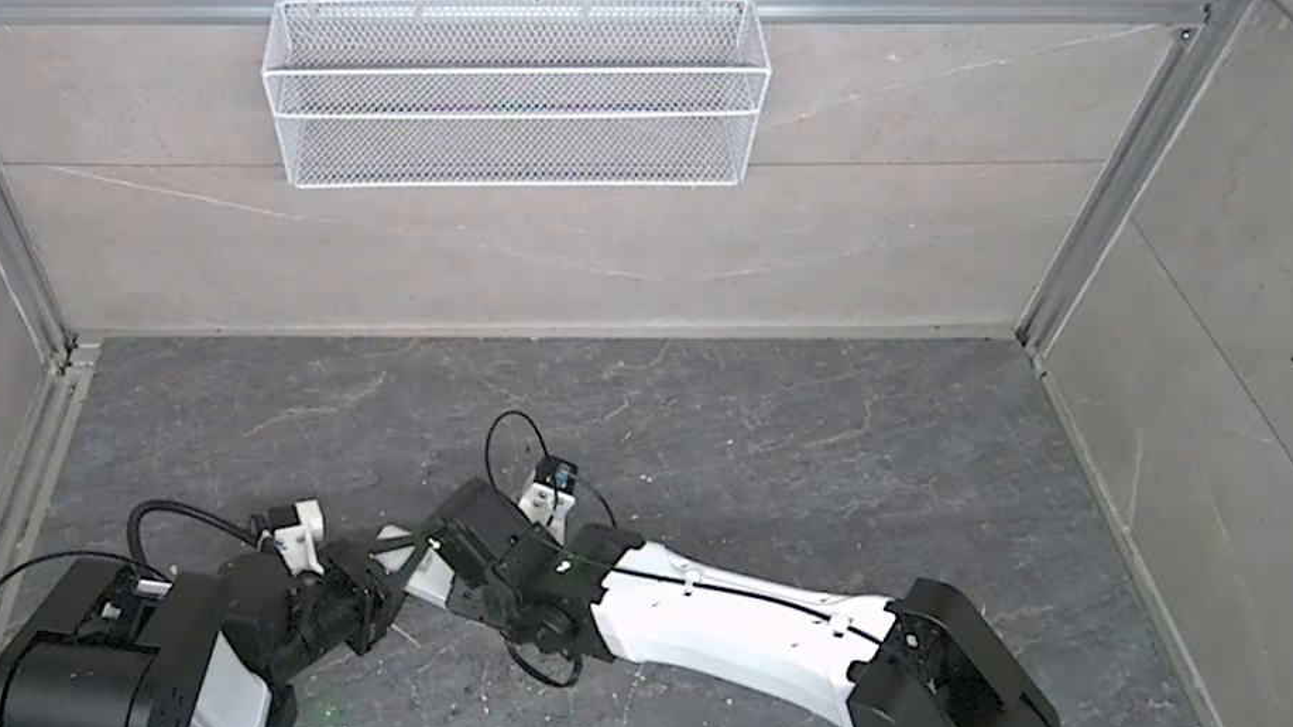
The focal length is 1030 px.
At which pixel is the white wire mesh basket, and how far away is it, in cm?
(642, 100), 90.2 cm
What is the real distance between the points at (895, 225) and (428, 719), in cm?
73.7
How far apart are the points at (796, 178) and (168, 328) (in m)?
0.75
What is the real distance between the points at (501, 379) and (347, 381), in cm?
17.8
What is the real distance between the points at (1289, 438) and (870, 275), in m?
0.44
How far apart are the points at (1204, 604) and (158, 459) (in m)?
1.07
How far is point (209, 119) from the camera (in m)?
1.04
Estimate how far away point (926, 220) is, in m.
1.15
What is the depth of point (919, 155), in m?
1.08
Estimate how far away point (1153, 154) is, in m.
1.05
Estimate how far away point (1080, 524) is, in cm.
107.1
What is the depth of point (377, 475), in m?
1.10
